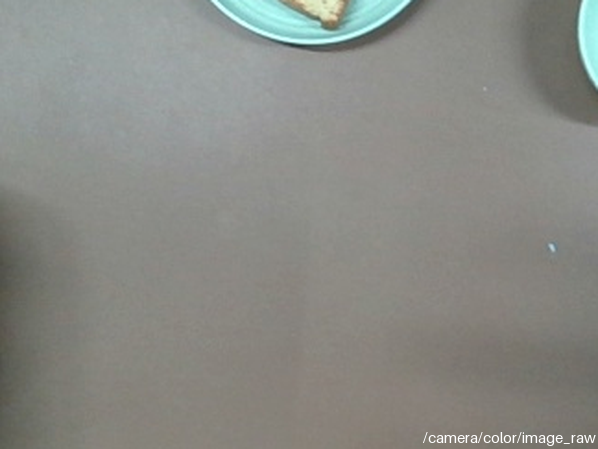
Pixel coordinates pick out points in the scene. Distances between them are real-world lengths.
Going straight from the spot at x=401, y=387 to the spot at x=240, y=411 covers 13.3 centimetres.
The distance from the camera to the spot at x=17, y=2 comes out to 57.0 centimetres.
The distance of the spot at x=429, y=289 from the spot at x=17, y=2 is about 38.5 centimetres.
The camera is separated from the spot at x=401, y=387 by 56.8 centimetres.
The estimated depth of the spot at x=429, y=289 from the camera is 55.7 centimetres.
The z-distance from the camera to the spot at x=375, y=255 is 55.9 centimetres.
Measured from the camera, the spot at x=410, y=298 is 56.0 centimetres away.
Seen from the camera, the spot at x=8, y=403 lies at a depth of 60.9 centimetres.
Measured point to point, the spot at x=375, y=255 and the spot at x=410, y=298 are 4.4 centimetres apart.
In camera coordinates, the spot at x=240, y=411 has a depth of 58.6 centimetres.
